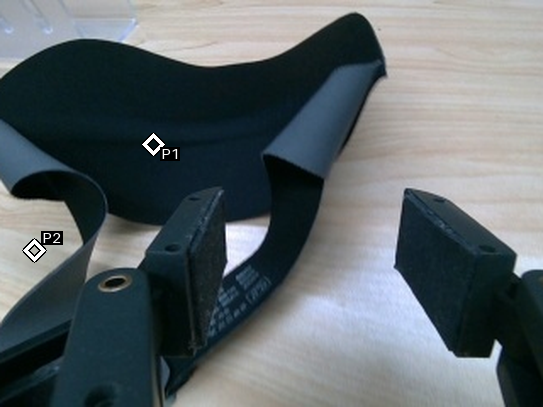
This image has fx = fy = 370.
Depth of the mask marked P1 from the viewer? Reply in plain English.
That's 195 mm.
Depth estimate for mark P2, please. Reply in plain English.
Looks like 190 mm.
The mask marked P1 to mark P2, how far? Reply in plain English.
80 mm or so.
